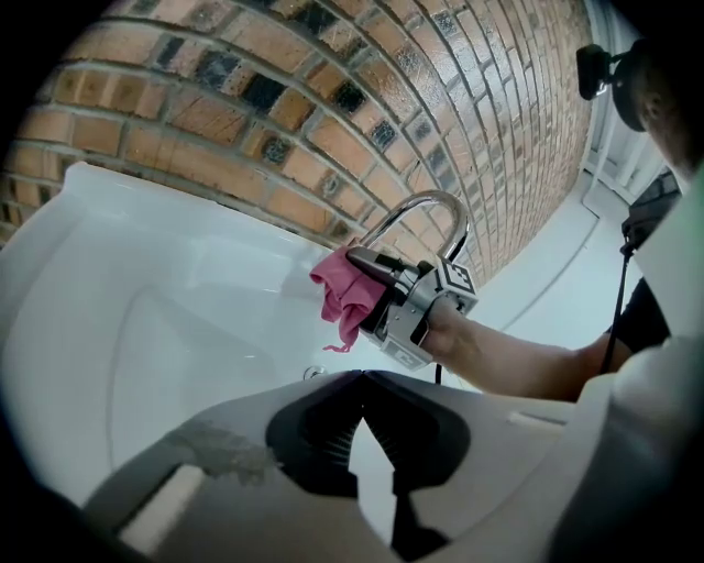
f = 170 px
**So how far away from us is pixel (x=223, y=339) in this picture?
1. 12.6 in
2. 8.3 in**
2. 8.3 in

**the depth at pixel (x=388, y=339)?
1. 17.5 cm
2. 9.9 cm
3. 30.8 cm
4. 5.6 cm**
1. 17.5 cm

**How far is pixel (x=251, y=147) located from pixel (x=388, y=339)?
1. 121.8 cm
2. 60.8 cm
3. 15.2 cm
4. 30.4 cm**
4. 30.4 cm

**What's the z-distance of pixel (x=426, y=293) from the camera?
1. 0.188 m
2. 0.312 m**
1. 0.188 m

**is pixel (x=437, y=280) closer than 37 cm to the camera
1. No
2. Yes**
2. Yes

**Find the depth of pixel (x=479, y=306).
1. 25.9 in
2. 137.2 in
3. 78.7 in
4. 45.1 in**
4. 45.1 in

